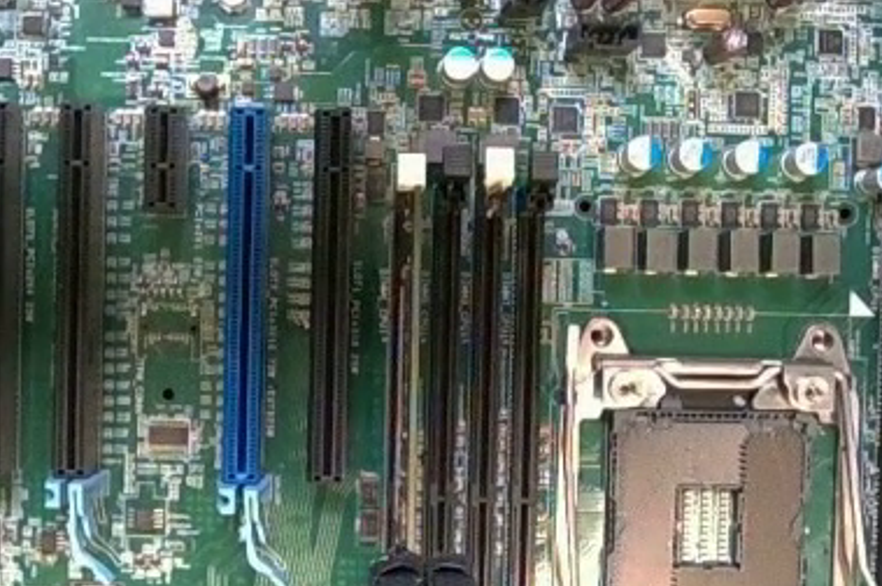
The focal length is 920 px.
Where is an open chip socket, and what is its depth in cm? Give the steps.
Position in the image: (699, 510)
Endpoints: (560, 487), (860, 493)
Size in pixels = sqrt((860 - 560)**2 + (493 - 487)**2) = 300 px
Physical size ~ 7.4 cm
Distance from the camera = focal length * physical size / size in pixels = 920 * 7.4 / 300 = 22.7 cm
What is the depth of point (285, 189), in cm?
22.7
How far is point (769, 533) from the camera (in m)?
0.228
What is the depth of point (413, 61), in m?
0.227
